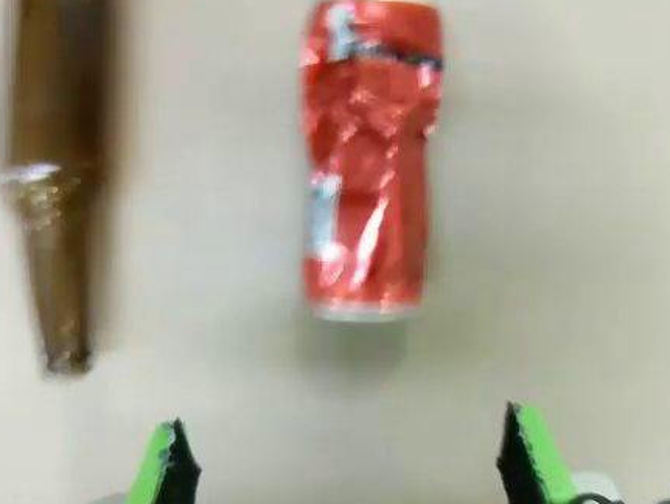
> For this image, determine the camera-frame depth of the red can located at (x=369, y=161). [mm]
The camera is 219 mm from the red can located at (x=369, y=161).
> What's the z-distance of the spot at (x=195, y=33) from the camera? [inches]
Its depth is about 10.2 in.
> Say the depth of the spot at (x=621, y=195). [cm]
The spot at (x=621, y=195) sits about 26.1 cm away.
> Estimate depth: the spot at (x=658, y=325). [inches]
Looks like 10.5 in.
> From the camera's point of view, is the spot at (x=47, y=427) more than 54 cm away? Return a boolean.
False
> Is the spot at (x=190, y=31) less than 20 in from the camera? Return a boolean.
True
